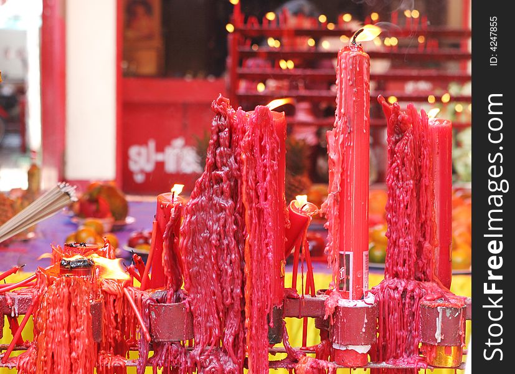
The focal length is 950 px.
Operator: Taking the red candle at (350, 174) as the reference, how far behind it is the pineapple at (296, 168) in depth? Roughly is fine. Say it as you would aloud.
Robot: Eighty-seven centimetres
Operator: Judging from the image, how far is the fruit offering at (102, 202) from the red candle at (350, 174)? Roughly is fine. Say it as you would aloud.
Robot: One hundred twenty-nine centimetres
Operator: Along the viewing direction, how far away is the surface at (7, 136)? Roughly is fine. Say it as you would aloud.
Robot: Two hundred ninety-three centimetres
